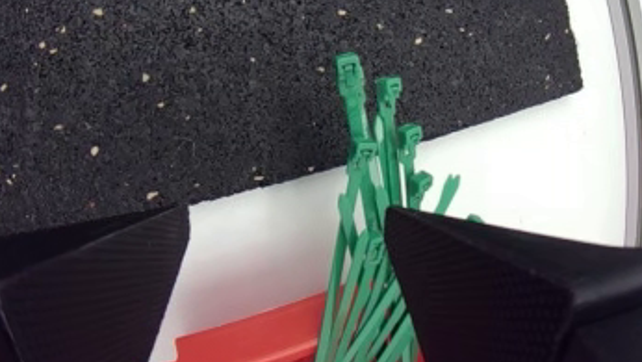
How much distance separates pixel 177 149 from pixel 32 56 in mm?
94

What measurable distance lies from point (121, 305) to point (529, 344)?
0.246ft

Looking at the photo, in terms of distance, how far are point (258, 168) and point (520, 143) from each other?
0.620 ft

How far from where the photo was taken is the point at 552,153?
0.295 meters

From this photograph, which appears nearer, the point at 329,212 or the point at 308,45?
the point at 308,45

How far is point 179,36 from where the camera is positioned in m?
0.195

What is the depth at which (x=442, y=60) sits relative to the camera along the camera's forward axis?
0.781 ft

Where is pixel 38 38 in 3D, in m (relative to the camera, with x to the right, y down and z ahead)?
(-0.147, -0.068, 0.174)

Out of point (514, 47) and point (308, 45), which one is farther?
point (514, 47)

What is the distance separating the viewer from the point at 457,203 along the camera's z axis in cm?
27.6

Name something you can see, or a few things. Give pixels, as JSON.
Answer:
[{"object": "green cable ties", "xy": [364, 229]}]

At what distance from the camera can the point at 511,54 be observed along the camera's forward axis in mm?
252

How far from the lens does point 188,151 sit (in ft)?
0.684

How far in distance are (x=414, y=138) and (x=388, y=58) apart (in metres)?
0.093

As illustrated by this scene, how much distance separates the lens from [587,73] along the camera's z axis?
29.5cm

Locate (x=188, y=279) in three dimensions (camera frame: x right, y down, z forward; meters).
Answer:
(-0.076, 0.060, 0.235)

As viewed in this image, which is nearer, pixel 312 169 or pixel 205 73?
pixel 205 73

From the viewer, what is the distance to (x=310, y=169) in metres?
0.229
